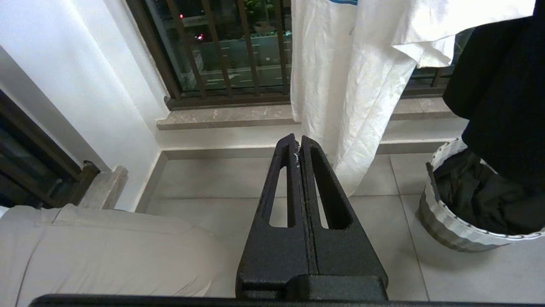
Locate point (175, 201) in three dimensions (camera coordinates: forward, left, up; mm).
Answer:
(1355, 484, -226)

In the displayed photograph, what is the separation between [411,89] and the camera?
119.9 cm

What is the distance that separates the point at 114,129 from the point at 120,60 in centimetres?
27.4

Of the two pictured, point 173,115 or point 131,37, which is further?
point 173,115

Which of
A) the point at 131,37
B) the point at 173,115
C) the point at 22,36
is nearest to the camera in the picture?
the point at 22,36

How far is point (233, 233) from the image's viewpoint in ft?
4.017

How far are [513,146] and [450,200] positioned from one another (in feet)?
1.103

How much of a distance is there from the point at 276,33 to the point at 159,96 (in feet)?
2.001

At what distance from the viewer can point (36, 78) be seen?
32.88 inches

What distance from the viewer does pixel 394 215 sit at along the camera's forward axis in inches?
46.58

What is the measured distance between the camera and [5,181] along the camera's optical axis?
85.6 cm

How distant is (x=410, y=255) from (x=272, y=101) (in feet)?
2.815

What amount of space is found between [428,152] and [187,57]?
47.25 inches

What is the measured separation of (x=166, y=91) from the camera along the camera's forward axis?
130.1 cm

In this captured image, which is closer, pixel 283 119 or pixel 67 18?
pixel 67 18

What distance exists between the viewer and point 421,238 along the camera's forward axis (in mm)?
1108

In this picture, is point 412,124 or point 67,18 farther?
point 412,124

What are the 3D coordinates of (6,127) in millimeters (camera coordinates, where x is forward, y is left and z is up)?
(843, 822, 83)

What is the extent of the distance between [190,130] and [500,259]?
139.9 cm

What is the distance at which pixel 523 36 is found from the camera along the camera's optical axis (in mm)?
541

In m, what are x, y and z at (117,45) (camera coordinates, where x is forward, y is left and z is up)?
(1.055, 0.600, 0.416)

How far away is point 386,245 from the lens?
3.647 feet

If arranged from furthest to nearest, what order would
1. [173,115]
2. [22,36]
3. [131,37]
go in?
[173,115] → [131,37] → [22,36]
